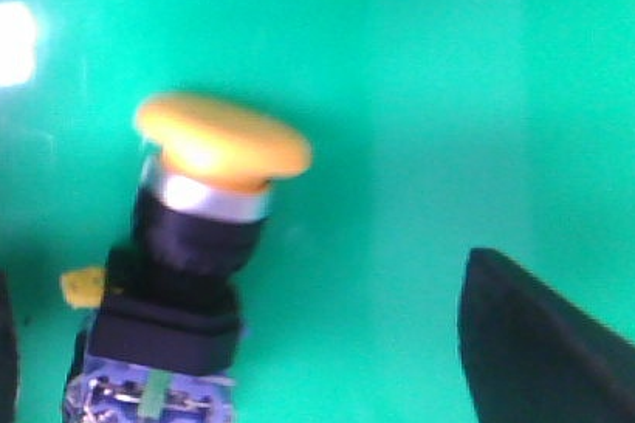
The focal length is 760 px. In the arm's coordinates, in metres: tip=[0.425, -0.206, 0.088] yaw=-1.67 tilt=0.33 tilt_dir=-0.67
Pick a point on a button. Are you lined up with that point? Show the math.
Button: at (191, 270)
Where the gripper would land: (214, 254)
Offset right in the image ≈ -0.005 m
Offset up in the image ≈ -0.002 m
Image right, in the arm's axes = (cos(yaw), sin(yaw)) = (cos(-1.67), sin(-1.67)) = (-0.099, -0.995)
Image up, in the arm's axes = (-sin(yaw), cos(yaw)) = (0.995, -0.099)
Move = offset right * image right + offset up * image up = -0.005 * (-0.099, -0.995) + (-0.002) * (0.995, -0.099) = (-0.001, 0.005) m
Goal = tip + move = (0.425, -0.206) + (-0.001, 0.005) = (0.424, -0.201) m
Length of the move = sqrt((-0.001)^2 + 0.005^2) = 0.005 m
Lined up (within 0.02 m)? 0.005 < 0.02, so yes
